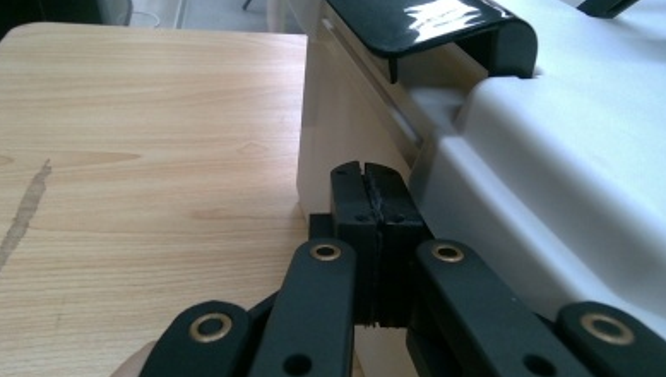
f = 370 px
Input: distance from camera to point (370, 88)?
[A] 11.7 in
[B] 18.3 in
[C] 7.4 in
[D] 4.7 in
Output: D
Input: Could you estimate how far point (526, 206) is from the camera?
[A] 3.0 in
[B] 5.5 in
[C] 10.0 in
Output: A
Input: checking depth order, point (214, 172) or point (519, 201) nearer the camera?
[A] point (519, 201)
[B] point (214, 172)
Output: A
Input: How distant is point (639, 297) from point (519, 201)?
Output: 1.0 in
Input: how far is it point (214, 172) to point (216, 60)
[A] 5.8 in
[B] 11.8 in
Output: A
